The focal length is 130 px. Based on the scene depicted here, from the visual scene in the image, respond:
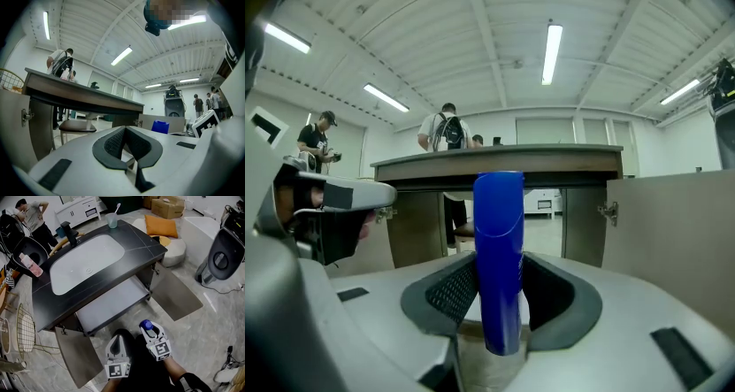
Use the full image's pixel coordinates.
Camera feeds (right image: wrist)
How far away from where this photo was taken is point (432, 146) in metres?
1.205

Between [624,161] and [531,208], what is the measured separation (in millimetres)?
2770

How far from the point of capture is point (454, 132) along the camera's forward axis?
48.64 inches

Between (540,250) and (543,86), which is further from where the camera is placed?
(543,86)

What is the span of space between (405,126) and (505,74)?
10.774 ft

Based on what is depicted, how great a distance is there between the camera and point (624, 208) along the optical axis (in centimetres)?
20.5

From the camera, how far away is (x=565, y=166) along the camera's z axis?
0.272 metres

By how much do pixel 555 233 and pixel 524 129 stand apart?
8.163 ft

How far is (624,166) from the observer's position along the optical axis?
91.52 inches

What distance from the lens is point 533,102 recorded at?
2.613 meters

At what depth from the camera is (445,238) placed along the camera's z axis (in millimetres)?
783

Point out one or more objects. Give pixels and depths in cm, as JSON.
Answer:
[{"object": "bottle", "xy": [500, 255], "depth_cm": 8.0}]

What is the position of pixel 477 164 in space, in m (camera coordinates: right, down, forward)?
(-0.031, -0.076, 0.313)

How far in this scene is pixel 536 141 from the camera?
288.3 cm

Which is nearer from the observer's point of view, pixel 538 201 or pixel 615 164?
pixel 615 164

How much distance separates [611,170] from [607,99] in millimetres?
3754

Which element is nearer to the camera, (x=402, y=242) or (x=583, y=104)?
(x=402, y=242)

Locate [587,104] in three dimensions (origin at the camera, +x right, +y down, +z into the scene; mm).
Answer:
(2299, -2181, 2292)
